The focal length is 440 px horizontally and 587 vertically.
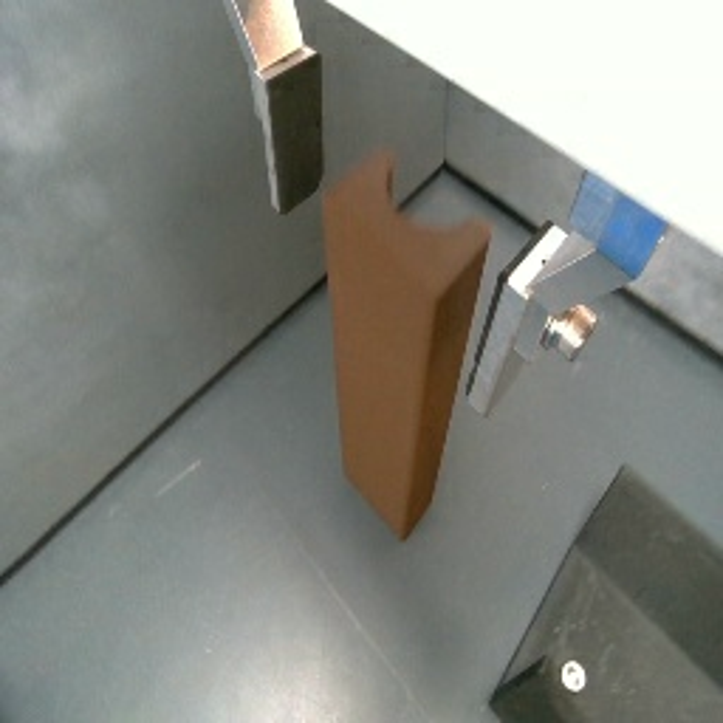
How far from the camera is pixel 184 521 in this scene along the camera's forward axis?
251 mm

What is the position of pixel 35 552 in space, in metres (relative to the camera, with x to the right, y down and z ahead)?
(-0.177, 0.078, 0.243)

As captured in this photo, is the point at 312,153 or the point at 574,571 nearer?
the point at 312,153

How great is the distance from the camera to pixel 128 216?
0.256 metres

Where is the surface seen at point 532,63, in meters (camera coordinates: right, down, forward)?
(0.029, -0.036, 0.071)

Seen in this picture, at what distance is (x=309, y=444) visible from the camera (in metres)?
0.270

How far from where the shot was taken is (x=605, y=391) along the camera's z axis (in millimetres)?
281

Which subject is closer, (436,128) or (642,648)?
(642,648)

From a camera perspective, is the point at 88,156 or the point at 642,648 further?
the point at 88,156

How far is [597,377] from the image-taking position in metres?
0.286

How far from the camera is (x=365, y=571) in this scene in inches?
9.29

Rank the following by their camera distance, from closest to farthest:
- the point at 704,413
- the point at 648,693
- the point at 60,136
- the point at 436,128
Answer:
the point at 648,693
the point at 60,136
the point at 704,413
the point at 436,128

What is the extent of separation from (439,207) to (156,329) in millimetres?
227

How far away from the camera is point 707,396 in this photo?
0.278 m

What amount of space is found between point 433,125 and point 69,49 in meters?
0.257

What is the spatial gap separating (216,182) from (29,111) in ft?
0.321

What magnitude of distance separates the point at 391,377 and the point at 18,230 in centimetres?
21.0

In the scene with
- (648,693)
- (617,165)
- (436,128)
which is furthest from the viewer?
(436,128)

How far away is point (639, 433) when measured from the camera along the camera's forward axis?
0.267m

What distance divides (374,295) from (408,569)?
0.450ft

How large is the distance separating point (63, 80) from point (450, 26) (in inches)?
9.73

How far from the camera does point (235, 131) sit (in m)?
0.285

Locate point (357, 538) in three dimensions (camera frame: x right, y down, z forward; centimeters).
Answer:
(0.2, 7.2, 24.4)
